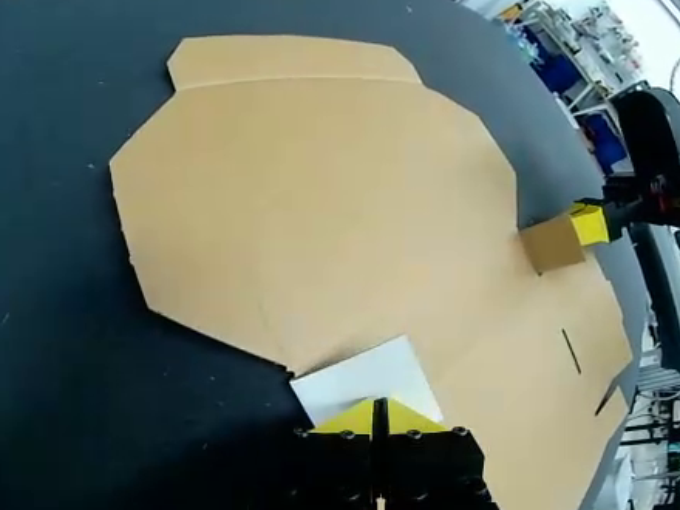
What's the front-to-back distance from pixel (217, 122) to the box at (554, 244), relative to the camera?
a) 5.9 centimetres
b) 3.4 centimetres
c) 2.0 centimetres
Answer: a) 5.9 centimetres
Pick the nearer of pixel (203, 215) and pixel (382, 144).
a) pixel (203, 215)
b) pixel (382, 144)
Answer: a) pixel (203, 215)
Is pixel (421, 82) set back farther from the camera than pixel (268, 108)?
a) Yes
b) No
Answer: a) Yes
